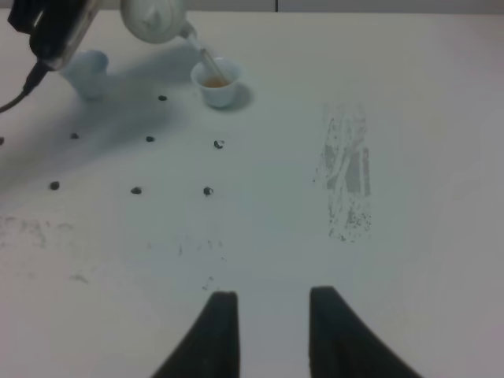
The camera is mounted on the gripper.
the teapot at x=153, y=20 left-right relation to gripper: left
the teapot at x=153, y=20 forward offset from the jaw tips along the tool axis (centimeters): 41.8
